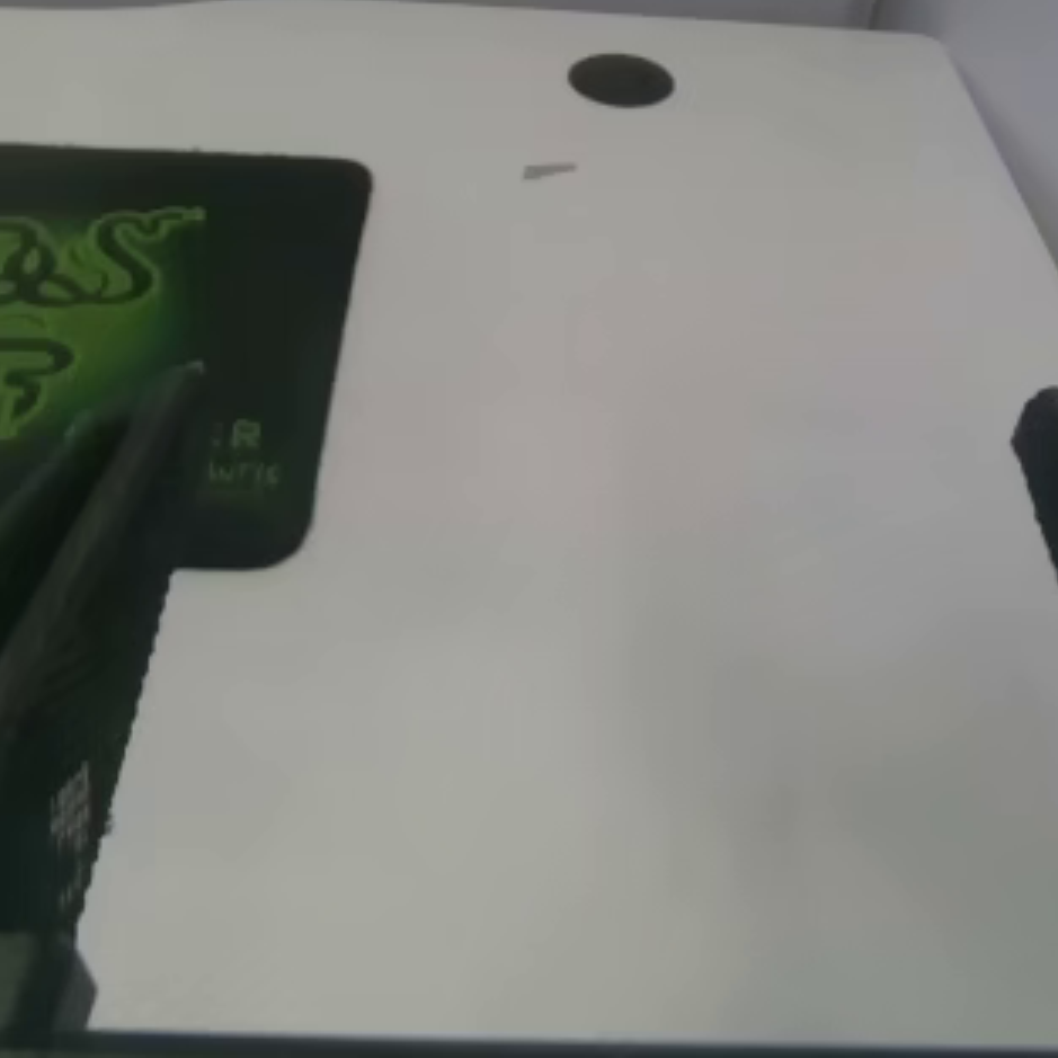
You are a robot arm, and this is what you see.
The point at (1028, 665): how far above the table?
0.0 cm
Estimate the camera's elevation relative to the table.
29.8 cm
